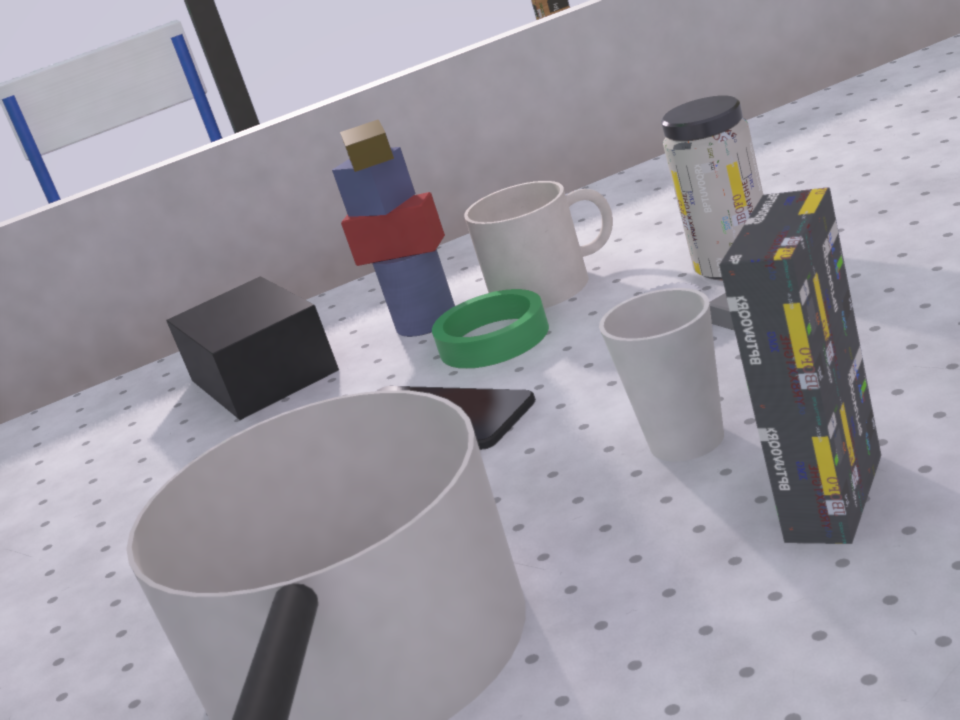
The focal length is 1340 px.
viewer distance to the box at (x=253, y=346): 111.9 centimeters.
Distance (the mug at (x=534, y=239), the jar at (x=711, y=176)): 16.2 centimeters.
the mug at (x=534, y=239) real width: 12.6 centimeters.
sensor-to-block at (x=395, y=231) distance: 114.5 centimeters.
